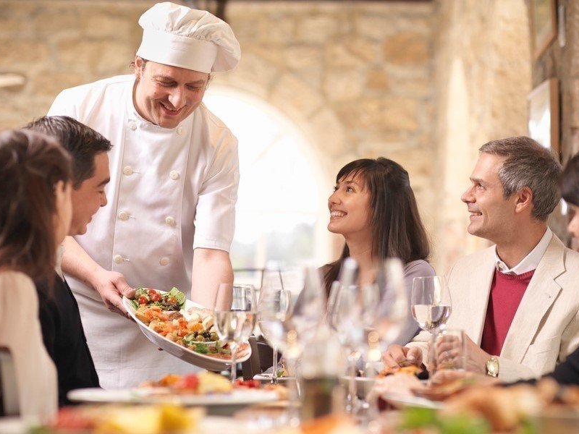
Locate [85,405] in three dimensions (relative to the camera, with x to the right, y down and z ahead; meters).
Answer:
(-0.43, 0.39, 1.78)

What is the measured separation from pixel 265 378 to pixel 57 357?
0.57 meters

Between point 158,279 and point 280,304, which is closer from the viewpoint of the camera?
point 280,304

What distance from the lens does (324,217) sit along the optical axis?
7465mm

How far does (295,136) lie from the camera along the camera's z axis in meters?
7.35

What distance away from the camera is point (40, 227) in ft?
5.25

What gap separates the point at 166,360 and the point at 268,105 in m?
4.53

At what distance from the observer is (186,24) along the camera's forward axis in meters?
2.82

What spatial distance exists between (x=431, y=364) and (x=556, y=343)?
2.59ft

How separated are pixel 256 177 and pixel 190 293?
193 inches

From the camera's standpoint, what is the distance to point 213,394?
1497 millimetres

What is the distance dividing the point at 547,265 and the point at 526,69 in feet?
9.43

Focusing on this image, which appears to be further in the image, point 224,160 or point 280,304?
point 224,160

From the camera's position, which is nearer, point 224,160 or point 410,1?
point 224,160

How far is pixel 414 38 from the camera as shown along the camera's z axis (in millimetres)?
7303

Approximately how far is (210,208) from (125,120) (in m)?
0.42

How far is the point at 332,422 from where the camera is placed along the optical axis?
3.66 feet

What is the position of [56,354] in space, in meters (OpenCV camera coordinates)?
(-0.56, 0.33, 2.06)

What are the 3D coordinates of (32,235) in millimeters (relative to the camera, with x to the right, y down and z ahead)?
(-481, 35, 1599)

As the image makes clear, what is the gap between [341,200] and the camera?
3367 millimetres

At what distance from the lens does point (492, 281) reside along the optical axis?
2.80m

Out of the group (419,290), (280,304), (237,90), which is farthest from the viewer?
(237,90)

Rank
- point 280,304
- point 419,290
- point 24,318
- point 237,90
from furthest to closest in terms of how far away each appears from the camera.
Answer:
point 237,90 → point 419,290 → point 280,304 → point 24,318
